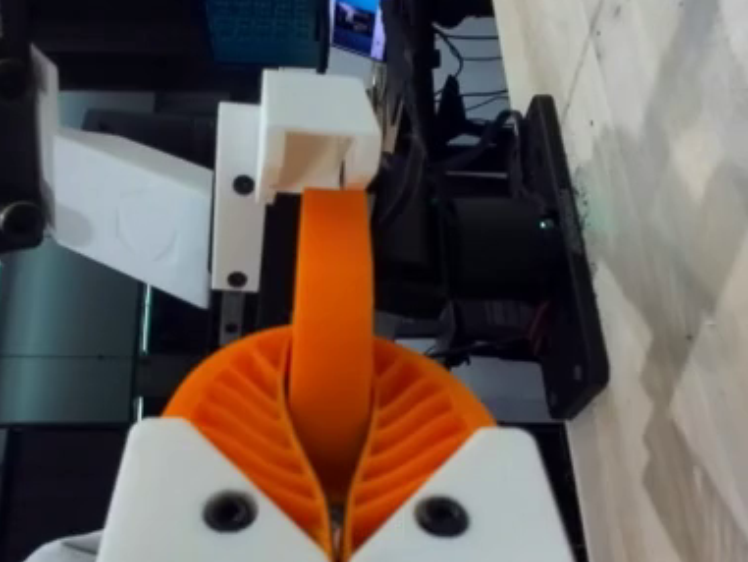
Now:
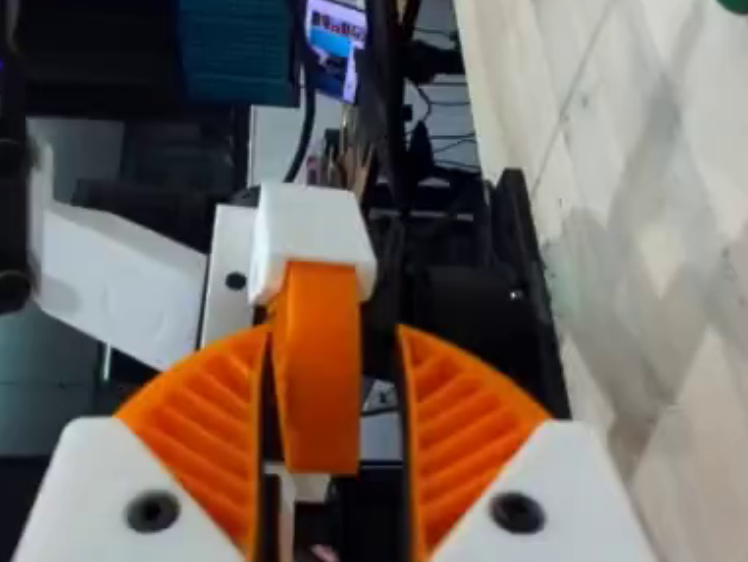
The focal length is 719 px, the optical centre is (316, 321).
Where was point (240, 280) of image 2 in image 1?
[248, 183]
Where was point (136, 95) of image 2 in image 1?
[164, 64]
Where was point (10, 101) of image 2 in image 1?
[12, 22]
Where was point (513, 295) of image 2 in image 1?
[543, 225]
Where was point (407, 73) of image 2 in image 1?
[435, 16]
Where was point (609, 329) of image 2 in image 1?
[644, 248]
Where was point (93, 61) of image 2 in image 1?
[119, 32]
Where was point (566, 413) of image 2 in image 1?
[598, 343]
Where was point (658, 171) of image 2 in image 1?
[695, 72]
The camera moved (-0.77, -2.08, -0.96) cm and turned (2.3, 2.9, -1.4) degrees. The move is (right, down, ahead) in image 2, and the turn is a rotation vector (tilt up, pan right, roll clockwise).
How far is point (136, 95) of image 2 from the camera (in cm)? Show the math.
Same point in image 1: (164, 64)
Lens distortion: small
Without the rotation = (164, 64) rotated by (-2.3, -2.9, 1.4) degrees = (134, 89)
Parallax in y = 89 - 95 = -6 px, too small to triangulate
Depth by eye ~ 316.8 cm
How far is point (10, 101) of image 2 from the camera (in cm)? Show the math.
Same point in image 1: (12, 22)
Lens distortion: small
Without the rotation = (12, 22) rotated by (-2.3, -2.9, 1.4) degrees = (-19, 41)
Parallax in y = 41 - 101 = -60 px
Pixels from centre = 41 - 321 = -280 px
Depth = (focal length * move down - pixels from centre * move ahead) / parallax = (719 * (-2.08) - (-280) * (-0.96)) / (-60) = (-1495.52 - 268.8) / (-60) = -1764.32 / (-60) = 29.4 cm
